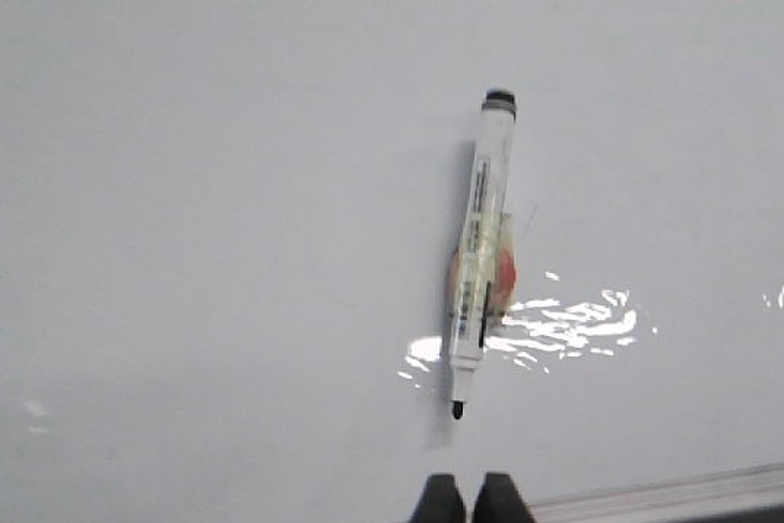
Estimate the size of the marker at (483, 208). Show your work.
Actual size: about 13.7 cm
Endpoints: (457, 418), (499, 91)
Apparent size = sqrt((499 - 457)^2 + (418 - 91)^2) = 330 px
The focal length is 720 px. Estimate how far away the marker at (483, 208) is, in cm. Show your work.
Distance from the camera = focal length * actual size / apparent size = 720 * 13.7 / 330 = 29.9 cm
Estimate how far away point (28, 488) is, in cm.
28.8
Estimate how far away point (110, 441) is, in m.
0.293
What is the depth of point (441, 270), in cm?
31.9
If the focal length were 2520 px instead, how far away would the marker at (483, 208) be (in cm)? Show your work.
Distance from the camera = focal length * actual size / apparent size = 2520 * 13.7 / 330 = 104.6 cm
